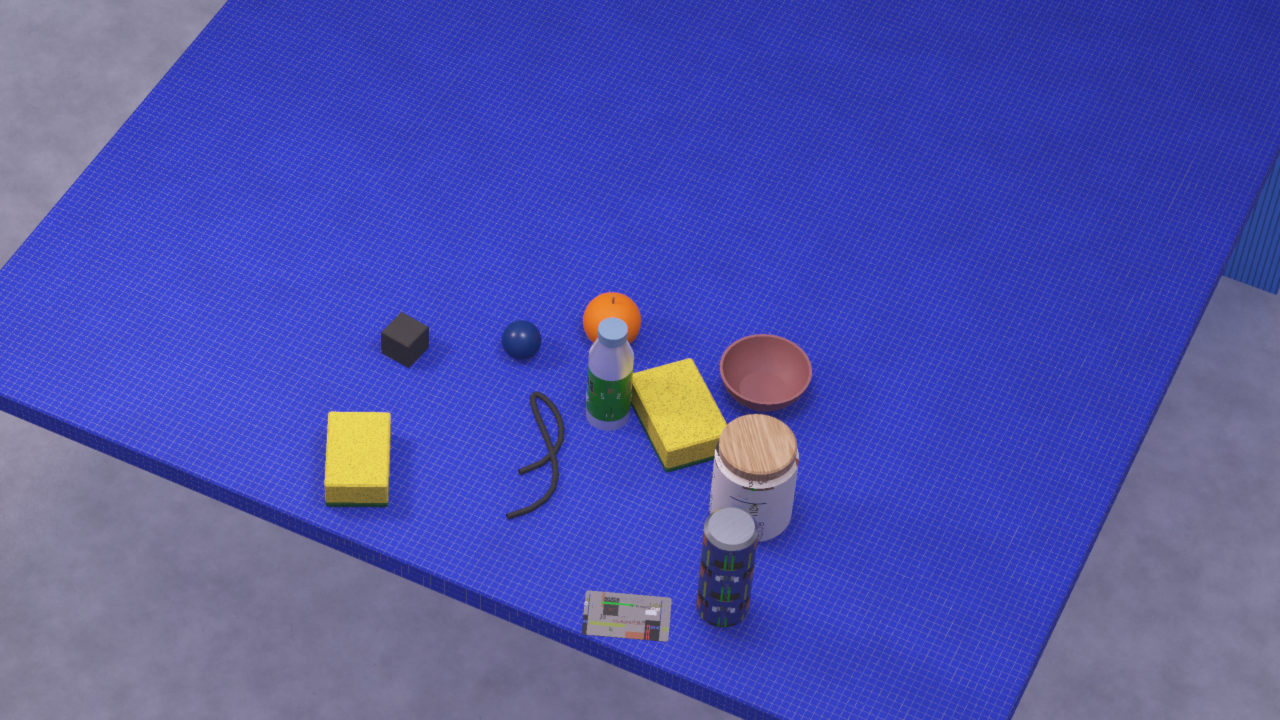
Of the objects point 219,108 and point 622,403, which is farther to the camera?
point 219,108

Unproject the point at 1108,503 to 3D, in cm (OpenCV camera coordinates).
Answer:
(48.4, 14.8, 317.2)

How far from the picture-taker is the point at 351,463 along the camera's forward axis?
311.3 centimetres

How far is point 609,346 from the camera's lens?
10.219 feet

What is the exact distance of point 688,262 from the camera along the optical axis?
11.040 ft

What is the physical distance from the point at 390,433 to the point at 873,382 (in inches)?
20.38

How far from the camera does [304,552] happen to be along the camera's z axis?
152.02 inches

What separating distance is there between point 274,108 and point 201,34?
0.150 meters

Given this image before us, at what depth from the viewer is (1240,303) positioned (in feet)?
13.827

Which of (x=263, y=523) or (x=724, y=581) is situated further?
(x=263, y=523)

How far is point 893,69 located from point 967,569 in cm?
72.7

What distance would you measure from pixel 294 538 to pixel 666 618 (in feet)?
3.108

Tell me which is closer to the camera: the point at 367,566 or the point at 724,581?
the point at 724,581

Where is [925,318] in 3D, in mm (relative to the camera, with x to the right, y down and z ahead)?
(309, -45, 3327)

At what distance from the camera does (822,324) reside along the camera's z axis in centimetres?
331.5

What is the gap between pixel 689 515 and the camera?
3136 mm

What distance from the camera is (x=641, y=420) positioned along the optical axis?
320.7 centimetres
